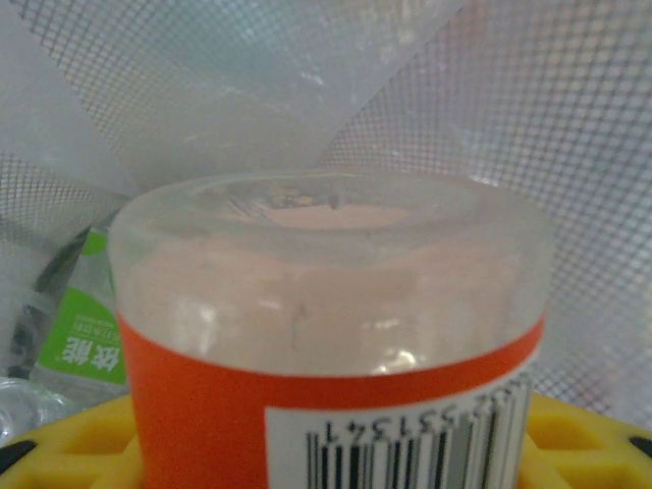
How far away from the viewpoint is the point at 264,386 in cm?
4.7

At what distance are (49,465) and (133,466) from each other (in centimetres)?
1.2

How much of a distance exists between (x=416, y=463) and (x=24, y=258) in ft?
0.77

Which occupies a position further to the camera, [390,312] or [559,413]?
[559,413]

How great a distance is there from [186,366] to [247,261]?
0.01 meters

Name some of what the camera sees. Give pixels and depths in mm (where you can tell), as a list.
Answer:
- liner (254, 92)
- orange-labelled bottle (326, 336): 46 mm

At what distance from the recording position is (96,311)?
0.679 feet

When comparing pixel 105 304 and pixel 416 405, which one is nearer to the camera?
pixel 416 405

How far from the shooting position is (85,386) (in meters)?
0.20

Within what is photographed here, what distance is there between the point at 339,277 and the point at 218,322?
0.02 m

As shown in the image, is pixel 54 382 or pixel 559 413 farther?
pixel 54 382

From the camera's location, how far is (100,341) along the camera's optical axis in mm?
205

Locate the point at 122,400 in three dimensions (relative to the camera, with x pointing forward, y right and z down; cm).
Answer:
(7.7, -3.8, 3.0)

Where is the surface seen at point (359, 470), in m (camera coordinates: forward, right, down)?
(0.049, 0.005, 0.027)

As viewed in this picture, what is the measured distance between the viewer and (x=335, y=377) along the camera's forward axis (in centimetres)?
4.6

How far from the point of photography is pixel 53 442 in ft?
0.21

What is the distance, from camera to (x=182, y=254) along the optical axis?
0.175ft

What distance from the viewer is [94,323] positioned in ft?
0.67
